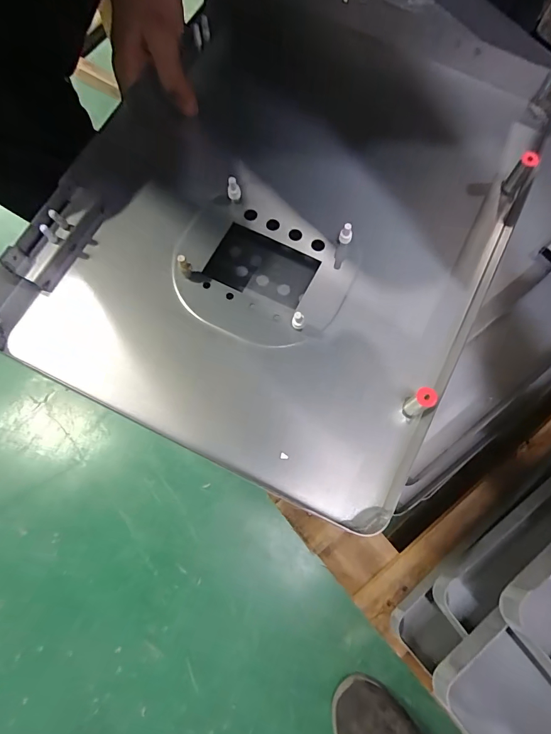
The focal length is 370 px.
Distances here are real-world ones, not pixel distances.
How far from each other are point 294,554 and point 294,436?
338 mm

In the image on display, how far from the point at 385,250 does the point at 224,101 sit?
0.229 meters

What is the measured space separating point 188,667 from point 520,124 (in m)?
0.758

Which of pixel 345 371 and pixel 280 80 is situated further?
pixel 280 80

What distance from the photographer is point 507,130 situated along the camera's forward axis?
1.329ft

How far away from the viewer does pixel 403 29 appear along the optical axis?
1.336 ft

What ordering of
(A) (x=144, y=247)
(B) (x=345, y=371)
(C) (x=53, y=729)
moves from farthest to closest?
(C) (x=53, y=729) → (A) (x=144, y=247) → (B) (x=345, y=371)

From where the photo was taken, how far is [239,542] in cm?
53.3

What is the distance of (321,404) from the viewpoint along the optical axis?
0.959 ft

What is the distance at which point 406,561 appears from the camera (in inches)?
15.59

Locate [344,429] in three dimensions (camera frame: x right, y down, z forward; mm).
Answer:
(56, 53, 284)

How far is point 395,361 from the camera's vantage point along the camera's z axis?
30.3 cm

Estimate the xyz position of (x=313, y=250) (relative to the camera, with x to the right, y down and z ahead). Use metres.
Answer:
(0.035, -0.096, 0.341)

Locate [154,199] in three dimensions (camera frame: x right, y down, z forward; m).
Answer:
(-0.107, -0.144, 0.367)

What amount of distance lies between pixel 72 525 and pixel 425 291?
584 millimetres

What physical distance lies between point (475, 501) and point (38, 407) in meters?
0.675

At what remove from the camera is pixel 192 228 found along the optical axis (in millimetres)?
351

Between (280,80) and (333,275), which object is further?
(280,80)

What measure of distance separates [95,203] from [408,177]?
282mm

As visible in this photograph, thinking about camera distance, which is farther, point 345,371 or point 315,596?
point 315,596

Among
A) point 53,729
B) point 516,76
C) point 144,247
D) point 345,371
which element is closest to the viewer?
point 345,371

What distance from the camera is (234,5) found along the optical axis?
42.9 cm

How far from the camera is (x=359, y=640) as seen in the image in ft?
1.551
